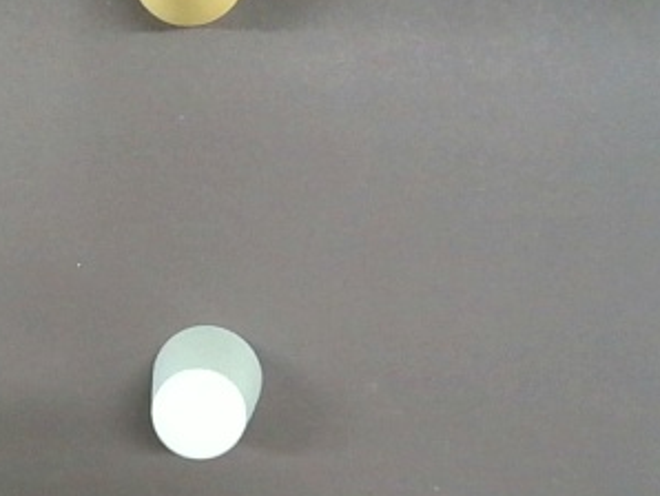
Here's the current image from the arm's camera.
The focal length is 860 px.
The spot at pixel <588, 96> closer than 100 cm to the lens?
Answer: Yes
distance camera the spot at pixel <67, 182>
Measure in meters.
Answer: 0.562 m
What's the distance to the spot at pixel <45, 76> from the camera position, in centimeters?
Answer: 55.3 cm
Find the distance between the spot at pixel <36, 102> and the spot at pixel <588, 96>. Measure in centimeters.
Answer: 35.8 cm
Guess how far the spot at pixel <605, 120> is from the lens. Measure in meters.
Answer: 0.589 m
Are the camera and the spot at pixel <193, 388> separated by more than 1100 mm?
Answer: No
